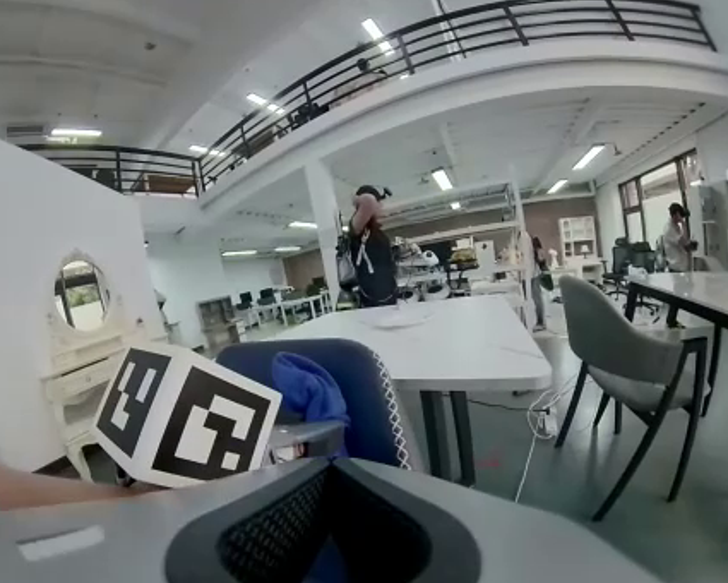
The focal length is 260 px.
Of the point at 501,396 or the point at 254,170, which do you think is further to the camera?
the point at 254,170

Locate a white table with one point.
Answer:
(422, 330)

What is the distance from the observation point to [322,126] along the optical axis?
2.848 metres

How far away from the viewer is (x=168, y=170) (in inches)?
151.67

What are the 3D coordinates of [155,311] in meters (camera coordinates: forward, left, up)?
(1.915, 1.868, -0.110)

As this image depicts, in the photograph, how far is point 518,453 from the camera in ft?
3.182

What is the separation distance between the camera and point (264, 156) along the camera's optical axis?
325.1 cm

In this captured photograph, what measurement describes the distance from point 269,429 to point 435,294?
286.4 cm

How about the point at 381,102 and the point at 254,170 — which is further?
the point at 254,170

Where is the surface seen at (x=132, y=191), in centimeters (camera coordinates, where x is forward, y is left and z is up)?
(328.6, 367.7, 182.9)

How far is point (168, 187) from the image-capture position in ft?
12.654

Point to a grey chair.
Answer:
(615,336)

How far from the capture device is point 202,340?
15.629ft

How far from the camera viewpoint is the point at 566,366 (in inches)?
66.96

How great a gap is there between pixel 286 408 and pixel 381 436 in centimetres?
9.9

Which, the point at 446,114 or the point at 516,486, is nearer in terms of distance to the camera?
the point at 516,486

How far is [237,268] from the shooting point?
5.782m

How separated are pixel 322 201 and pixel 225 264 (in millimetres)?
3675

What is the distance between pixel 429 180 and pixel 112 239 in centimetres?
454.6
